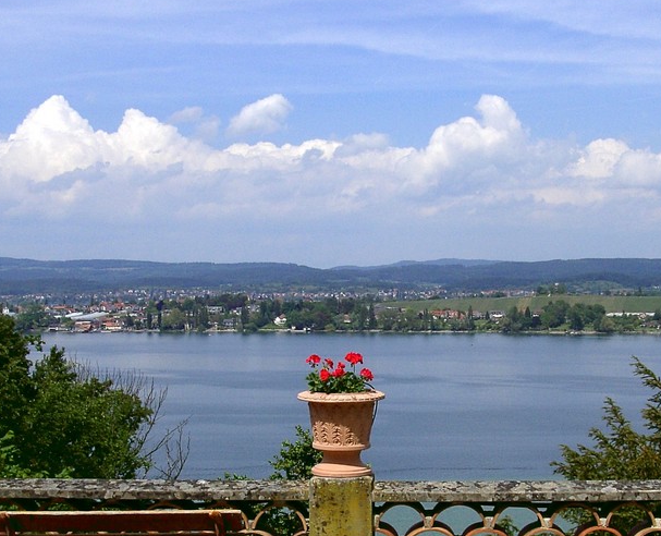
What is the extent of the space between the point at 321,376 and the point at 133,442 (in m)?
41.2

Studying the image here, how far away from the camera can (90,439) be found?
34.3 m

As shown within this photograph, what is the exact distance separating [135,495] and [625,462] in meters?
14.3

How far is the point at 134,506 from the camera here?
6637 millimetres

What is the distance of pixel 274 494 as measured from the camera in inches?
250

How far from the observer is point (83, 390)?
3705 centimetres

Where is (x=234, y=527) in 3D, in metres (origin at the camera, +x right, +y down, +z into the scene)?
(-0.43, 1.18, 5.09)

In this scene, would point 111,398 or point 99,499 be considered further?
point 111,398

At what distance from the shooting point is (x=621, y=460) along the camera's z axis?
19622 millimetres

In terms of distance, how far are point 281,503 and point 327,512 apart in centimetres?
29

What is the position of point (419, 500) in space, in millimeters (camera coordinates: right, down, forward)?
(500, 1301, 6304)

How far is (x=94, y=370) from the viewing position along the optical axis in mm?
65051

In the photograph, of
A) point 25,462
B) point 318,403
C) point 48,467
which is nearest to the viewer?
point 318,403

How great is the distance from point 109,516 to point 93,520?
0.12 metres

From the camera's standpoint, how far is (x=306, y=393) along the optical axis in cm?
619

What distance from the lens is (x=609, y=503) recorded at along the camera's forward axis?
638 cm

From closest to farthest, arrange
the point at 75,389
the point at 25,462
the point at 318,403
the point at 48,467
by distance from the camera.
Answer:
the point at 318,403 → the point at 25,462 → the point at 48,467 → the point at 75,389

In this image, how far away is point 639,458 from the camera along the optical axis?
18.5 m

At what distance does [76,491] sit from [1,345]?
1007 inches

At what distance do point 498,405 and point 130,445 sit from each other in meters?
31.3

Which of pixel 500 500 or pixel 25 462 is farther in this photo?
pixel 25 462

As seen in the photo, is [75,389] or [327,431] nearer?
[327,431]

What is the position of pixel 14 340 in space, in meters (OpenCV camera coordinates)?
(-10.38, 2.38, 37.06)
